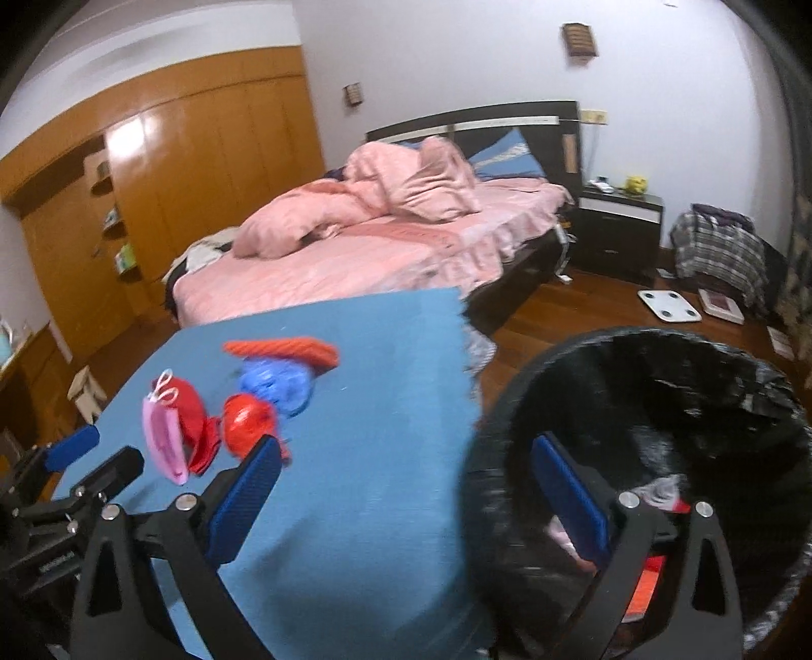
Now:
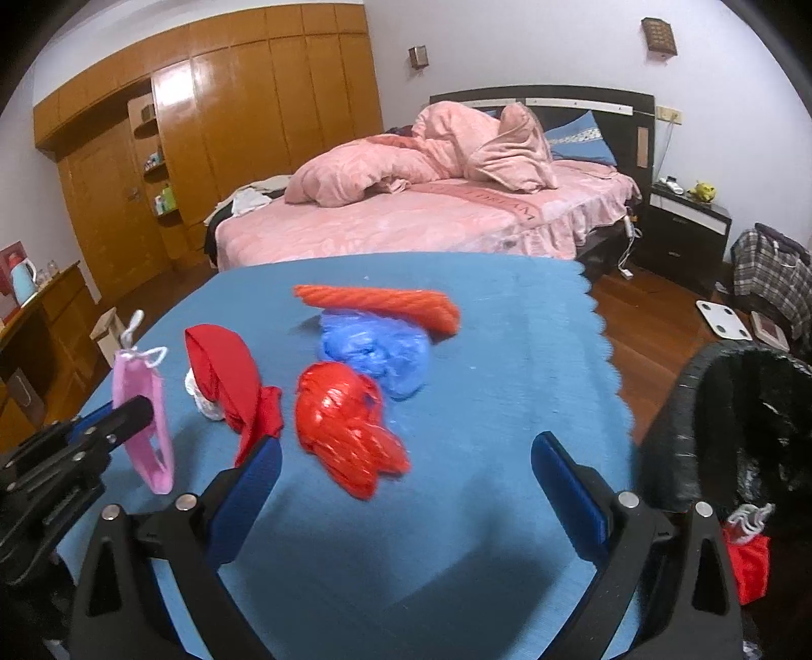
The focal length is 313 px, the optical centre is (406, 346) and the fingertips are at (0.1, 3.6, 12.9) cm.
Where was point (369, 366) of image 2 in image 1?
[269, 394]
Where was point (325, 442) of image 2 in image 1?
[237, 445]
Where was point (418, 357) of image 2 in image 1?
[299, 385]
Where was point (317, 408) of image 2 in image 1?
[232, 426]
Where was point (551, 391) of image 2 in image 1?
[400, 399]
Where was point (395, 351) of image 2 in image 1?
[283, 382]
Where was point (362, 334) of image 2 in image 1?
[264, 373]
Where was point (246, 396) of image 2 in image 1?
[196, 424]
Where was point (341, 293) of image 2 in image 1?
[252, 345]
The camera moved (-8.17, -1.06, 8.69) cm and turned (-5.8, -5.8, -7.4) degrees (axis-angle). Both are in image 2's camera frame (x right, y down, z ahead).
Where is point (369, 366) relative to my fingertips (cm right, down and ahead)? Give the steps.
Same point in image 1: (269, 394)
Lens distortion: too large to triangulate
Depth by eye: about 20.7 cm
Right of the camera = (x - centre x) * depth / focal length = (369 - 406) * 20.7 / 313 = -2.4 cm
Down from the camera = (y - centre y) * depth / focal length = (366 - 346) * 20.7 / 313 = 1.3 cm
From the fingertips = (right, down, depth) - fingertips = (-2.4, 1.3, 20.7) - (0.1, 3.6, 12.9) = (-2.5, -2.3, 7.8) cm
Would the fingertips close on that exact spot? no
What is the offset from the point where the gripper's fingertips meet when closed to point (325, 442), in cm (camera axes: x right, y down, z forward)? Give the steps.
Same point in image 1: (237, 445)
Lens distortion: too large to triangulate
Depth by eye: about 15.6 cm
Right of the camera: about -4.3 cm
Down from the camera: about 5.1 cm
From the fingertips = (right, down, depth) - fingertips = (-4.3, 5.1, 15.6) - (0.1, 3.6, 12.9) = (-4.4, 1.5, 2.7) cm
Would the fingertips close on that exact spot? no
